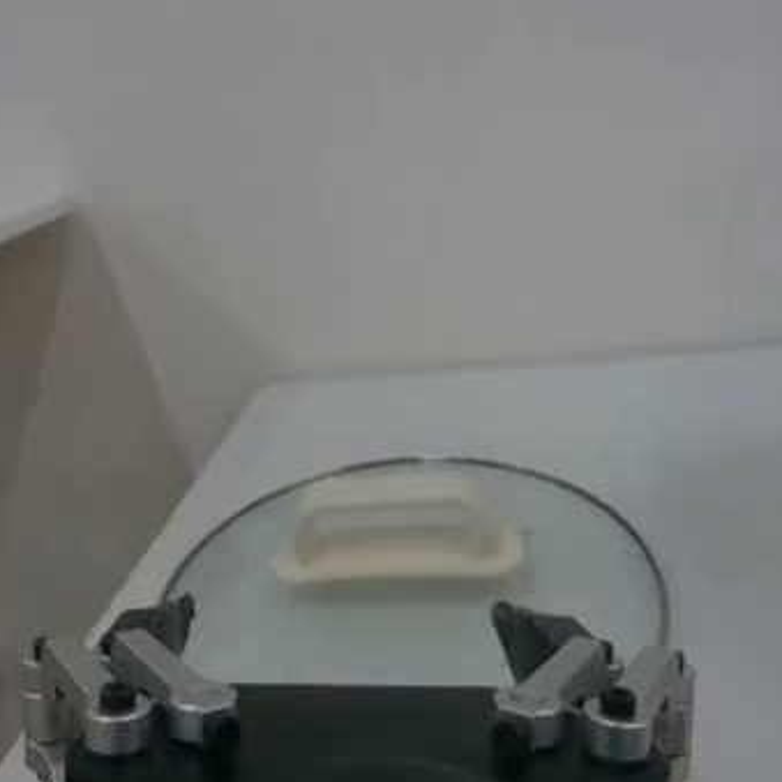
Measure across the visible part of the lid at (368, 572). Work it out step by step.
Physical size ≈ 28.0 cm
Edge pixels: (178, 572), (658, 572)
Size in pixels = 658 - 178 = 480 px
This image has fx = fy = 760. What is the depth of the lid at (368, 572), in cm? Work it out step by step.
Depth = focal length · physical size / size in pixels = 760 · 28.0 / 480 = 44.3 cm
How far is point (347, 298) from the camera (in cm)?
69.6
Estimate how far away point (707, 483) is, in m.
0.471
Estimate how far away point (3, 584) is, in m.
0.963
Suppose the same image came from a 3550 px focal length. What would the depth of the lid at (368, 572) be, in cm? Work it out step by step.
Depth = focal length · physical size / size in pixels = 3550 · 28.0 / 480 = 207.1 cm
